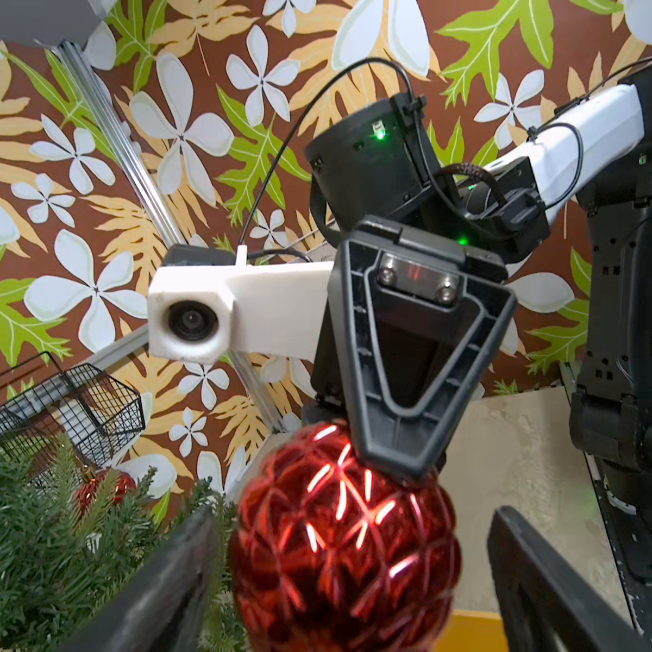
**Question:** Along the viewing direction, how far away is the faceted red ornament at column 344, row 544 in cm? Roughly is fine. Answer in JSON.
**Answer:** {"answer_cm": 8}

